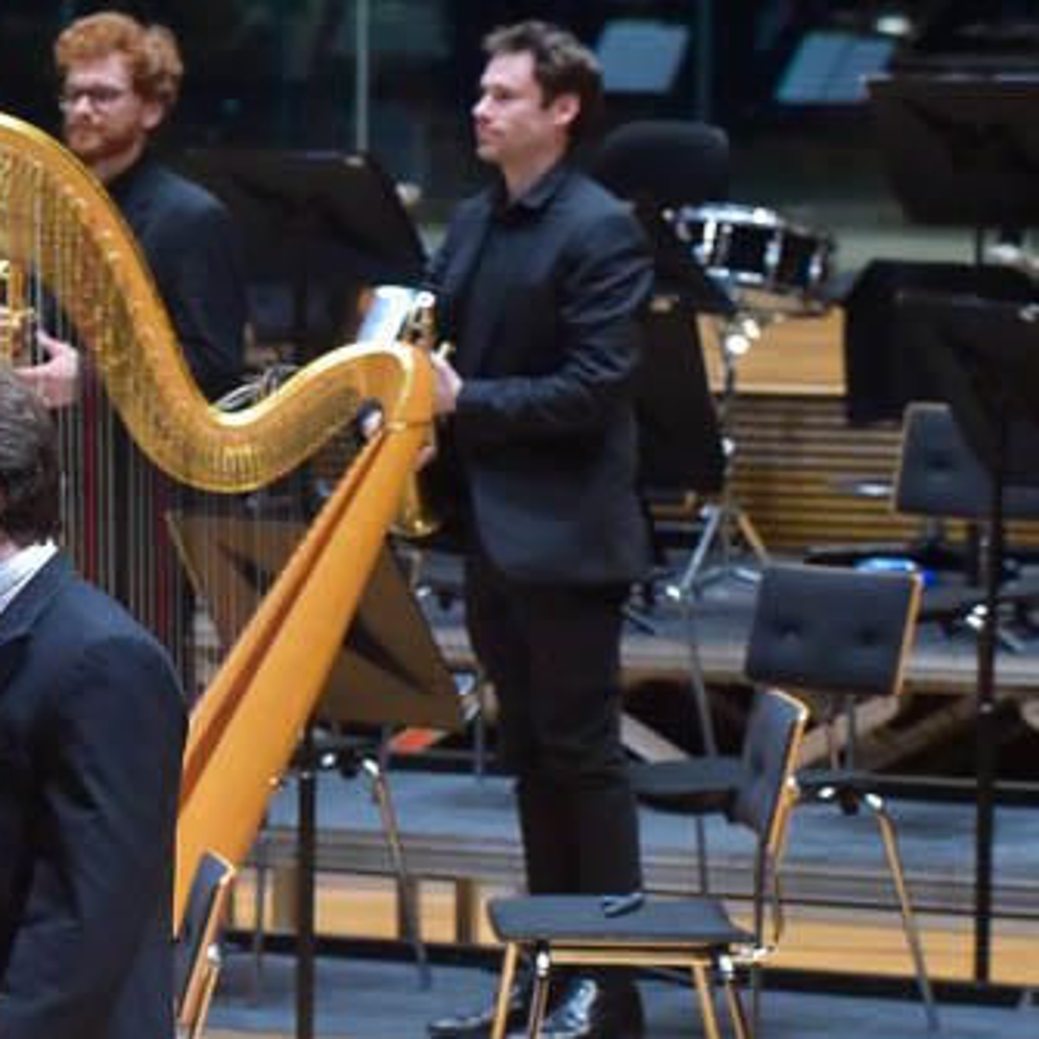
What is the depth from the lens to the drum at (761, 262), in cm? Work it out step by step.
Edge pixels: (670, 227), (835, 252)
Real size across the line of sight ≈ 39.9 cm
Size in pixels = √((835 − 670)² + (252 − 227)²) = 167 px
Focal length ≈ 7580 px
Distance = focal length × real size / size in pixels = 7580 × 39.9 / 167 = 1811.0 cm
